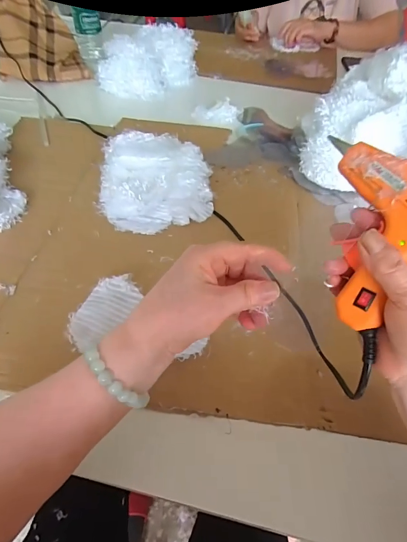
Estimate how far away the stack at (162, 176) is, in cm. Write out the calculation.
Edges: (98, 194), (213, 194)
Actual size ≈ 17.2 cm
Apparent size = 213 − 98 = 115 px
Focal length ≈ 340 px
Depth = focal length × actual size / apparent size = 340 × 17.2 / 115 = 50.9 cm
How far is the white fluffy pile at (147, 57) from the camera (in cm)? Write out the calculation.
Edges: (97, 66), (196, 66)
Actual size ≈ 23.0 cm
Apparent size = 196 − 97 = 99 px
Depth = focal length × actual size / apparent size = 340 × 23.0 / 99 = 79.0 cm
